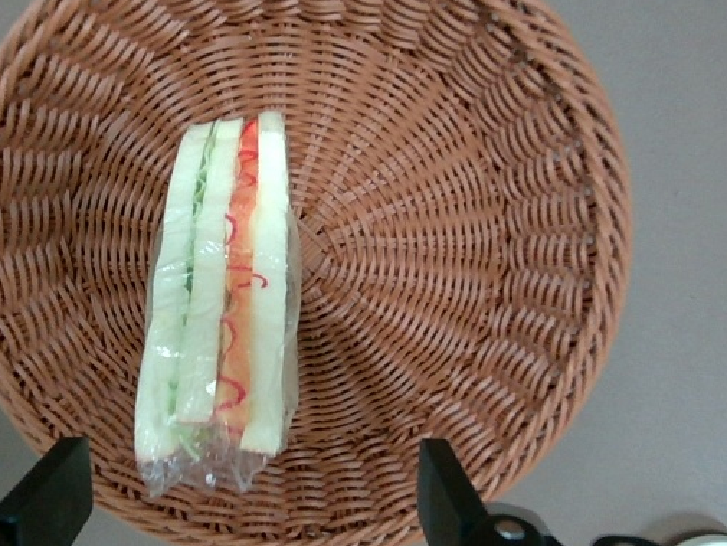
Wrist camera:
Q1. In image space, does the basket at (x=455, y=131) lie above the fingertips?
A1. Yes

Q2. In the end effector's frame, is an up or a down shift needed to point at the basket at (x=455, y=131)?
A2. up

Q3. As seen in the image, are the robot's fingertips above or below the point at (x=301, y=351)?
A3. Below

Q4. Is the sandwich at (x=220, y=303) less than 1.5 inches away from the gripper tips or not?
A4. No

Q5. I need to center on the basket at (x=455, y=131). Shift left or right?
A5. right

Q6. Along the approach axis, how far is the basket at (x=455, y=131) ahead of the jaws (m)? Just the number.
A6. 0.119

